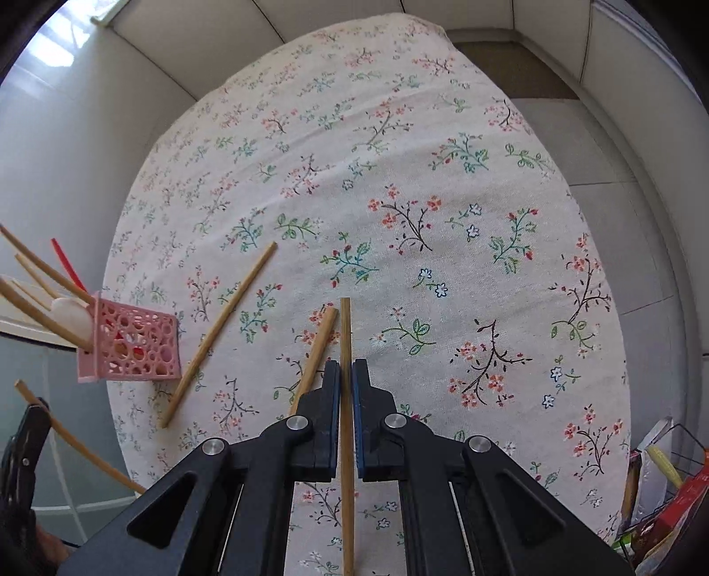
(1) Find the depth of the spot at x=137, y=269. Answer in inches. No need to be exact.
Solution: 12
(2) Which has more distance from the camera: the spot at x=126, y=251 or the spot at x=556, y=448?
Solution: spot at x=126, y=251
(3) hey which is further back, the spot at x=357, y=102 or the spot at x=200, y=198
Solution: spot at x=200, y=198
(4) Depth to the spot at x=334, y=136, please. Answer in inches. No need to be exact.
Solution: 9
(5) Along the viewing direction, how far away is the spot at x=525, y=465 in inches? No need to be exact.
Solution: 5
